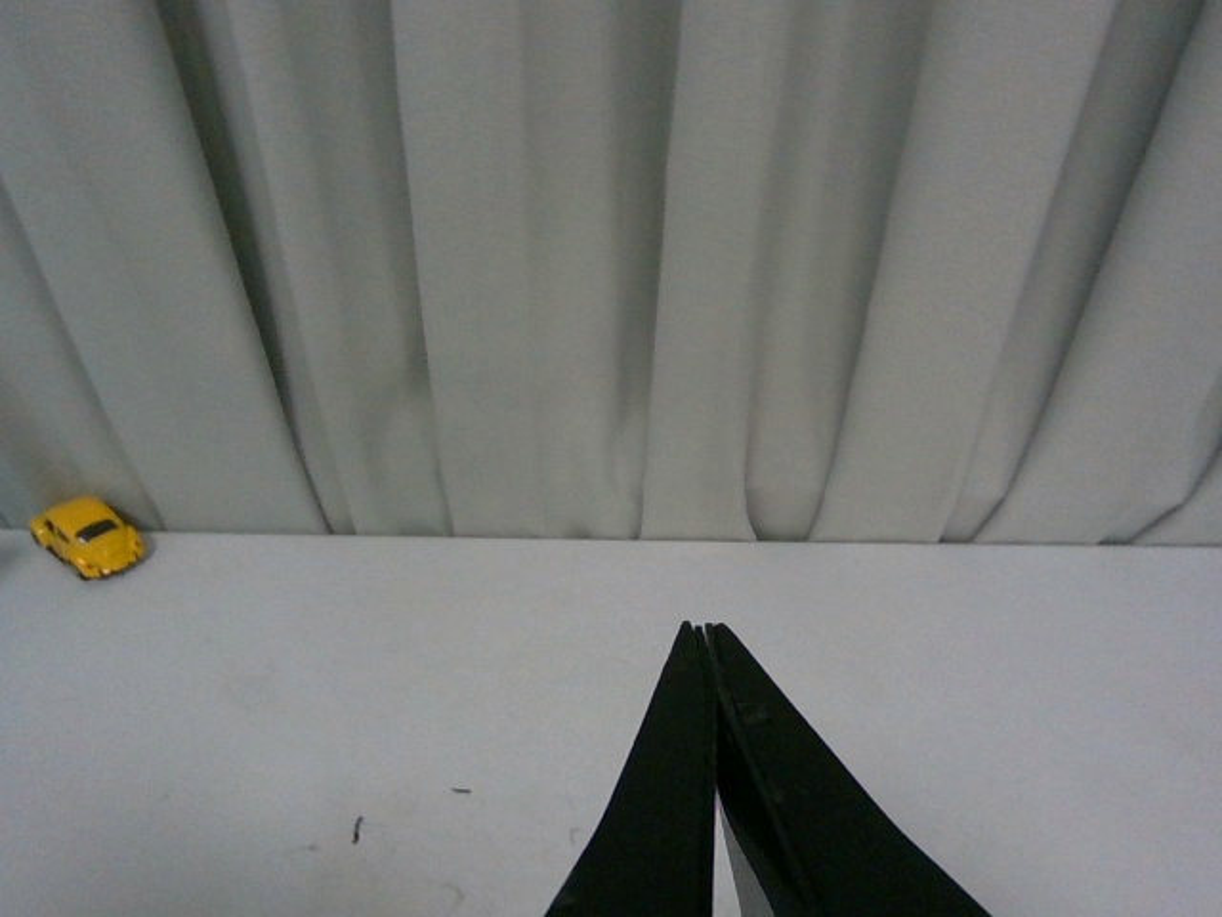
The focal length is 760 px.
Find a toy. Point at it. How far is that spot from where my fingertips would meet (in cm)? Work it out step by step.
Where the fingertips would meet: at (671, 638), depth ≈ 10.0 cm
Toy: at (79, 530), depth ≈ 54.8 cm
Ahead = object depth - fingertip depth = 54.8 - 10.0 = 44.8 cm
Right of the fingertips ≈ -39.6 cm
Down from the fingertips ≈ 2.3 cm
Distance = √(ahead² + right² + down²) = √(44.8² + (-39.6)² + 2.3²) = 59.8 cm
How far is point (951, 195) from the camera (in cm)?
39.2
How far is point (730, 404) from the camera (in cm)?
48.2
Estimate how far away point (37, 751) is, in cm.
42.8
